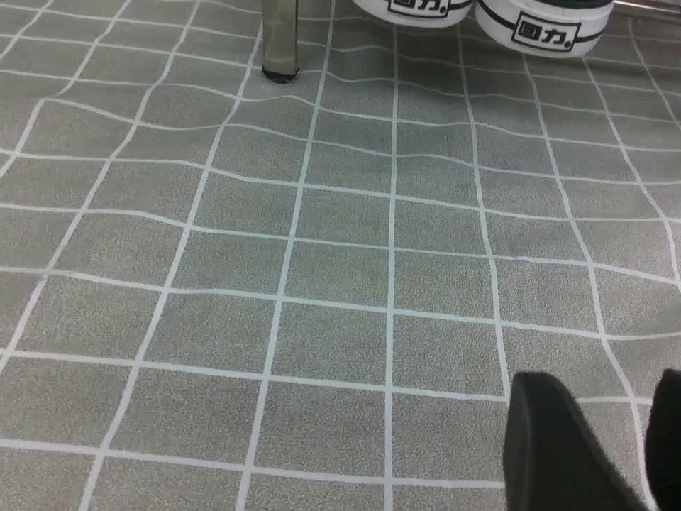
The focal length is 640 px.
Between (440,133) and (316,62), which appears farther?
(316,62)

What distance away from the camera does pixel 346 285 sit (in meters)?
0.286

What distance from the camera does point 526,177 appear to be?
36.0 cm

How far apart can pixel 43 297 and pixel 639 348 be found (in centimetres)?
25.3

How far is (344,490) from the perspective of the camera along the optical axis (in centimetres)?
21.8

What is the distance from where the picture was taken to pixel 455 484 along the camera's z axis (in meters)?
0.223

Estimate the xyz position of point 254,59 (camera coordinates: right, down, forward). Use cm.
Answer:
(-5.6, -12.8, 42.3)

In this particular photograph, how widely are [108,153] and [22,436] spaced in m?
0.160

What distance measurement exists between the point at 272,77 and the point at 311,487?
269 millimetres

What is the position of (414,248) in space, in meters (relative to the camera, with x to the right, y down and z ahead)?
(0.036, -0.004, 0.308)

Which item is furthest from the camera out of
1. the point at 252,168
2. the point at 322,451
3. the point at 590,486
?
the point at 252,168

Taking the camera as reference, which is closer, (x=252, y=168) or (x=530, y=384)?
(x=530, y=384)

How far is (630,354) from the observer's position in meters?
0.274

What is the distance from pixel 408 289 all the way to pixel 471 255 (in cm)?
4.1

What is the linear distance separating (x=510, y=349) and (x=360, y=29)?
29.2cm

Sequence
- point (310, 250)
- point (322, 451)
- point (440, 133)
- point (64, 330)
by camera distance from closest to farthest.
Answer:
point (322, 451) < point (64, 330) < point (310, 250) < point (440, 133)

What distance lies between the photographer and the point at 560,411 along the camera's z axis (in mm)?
98

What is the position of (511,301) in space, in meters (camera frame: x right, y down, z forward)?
(0.078, 0.021, 0.290)

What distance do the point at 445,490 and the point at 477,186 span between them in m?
0.179

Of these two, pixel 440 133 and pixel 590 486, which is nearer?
pixel 590 486

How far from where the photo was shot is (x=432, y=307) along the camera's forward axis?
282 millimetres

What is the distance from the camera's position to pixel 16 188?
0.309 m

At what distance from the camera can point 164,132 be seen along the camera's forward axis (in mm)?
353
